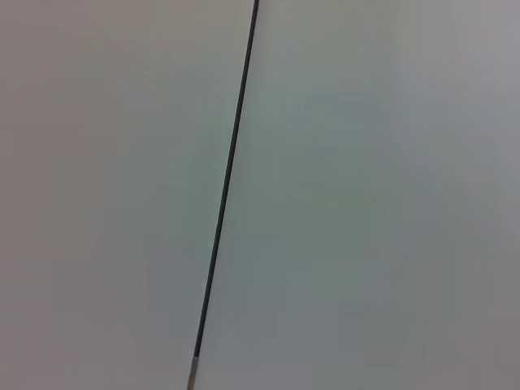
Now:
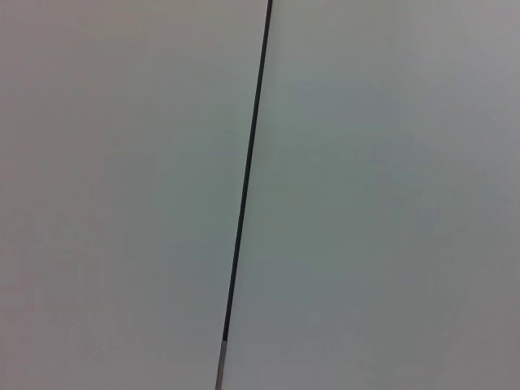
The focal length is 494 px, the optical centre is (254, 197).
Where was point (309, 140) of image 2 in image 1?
[293, 148]
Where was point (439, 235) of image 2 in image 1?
[424, 251]
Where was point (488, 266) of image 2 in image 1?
[474, 285]
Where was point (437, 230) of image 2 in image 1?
[422, 246]
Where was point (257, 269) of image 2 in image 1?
[233, 281]
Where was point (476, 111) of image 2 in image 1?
[465, 126]
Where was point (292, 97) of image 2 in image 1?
[278, 104]
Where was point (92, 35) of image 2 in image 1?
[69, 29]
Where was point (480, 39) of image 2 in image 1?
[471, 53]
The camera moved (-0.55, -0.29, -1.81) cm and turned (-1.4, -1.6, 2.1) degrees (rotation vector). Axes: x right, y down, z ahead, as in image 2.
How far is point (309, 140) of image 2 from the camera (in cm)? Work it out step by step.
Match in image 1: (293, 148)
Lens distortion: small
Without the rotation = (293, 148) rotated by (1.4, 1.6, -2.1) degrees = (305, 134)
Parallax in y = 134 - 140 = -6 px, too small to triangulate
Estimated depth ≈ 42.8 cm
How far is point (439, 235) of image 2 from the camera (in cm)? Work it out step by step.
Match in image 1: (424, 251)
Lens distortion: small
Without the rotation = (424, 251) rotated by (1.4, 1.6, -2.1) degrees = (441, 233)
Parallax in x = 441 - 439 = 2 px, too small to triangulate
Estimated depth ≈ 42.0 cm
